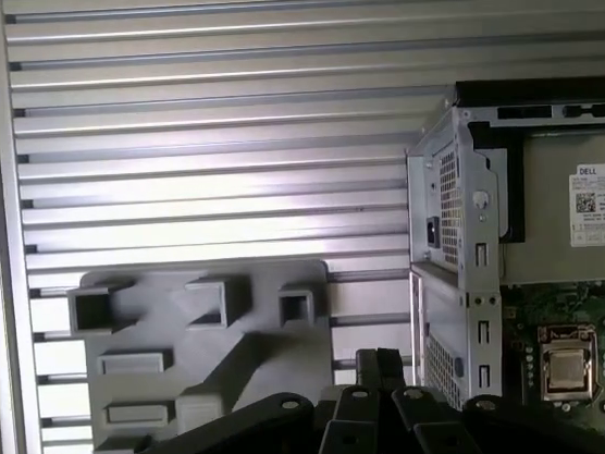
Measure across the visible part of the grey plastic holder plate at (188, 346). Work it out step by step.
Actual span ≈ 21.7 cm
Edges: (87, 361), (331, 340)
Span in pixels = √((331 - 87)² + (361 - 340)²) = 245 px
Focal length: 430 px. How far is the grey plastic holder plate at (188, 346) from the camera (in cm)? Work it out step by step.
Distance = focal length × actual span / span in pixels = 430 × 21.7 / 245 = 38.1 cm
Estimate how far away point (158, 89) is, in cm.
37.1
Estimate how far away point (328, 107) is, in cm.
37.1
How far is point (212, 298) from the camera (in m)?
0.375
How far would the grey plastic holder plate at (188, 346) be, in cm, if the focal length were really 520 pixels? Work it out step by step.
Distance = focal length × actual span / span in pixels = 520 × 21.7 / 245 = 46.1 cm
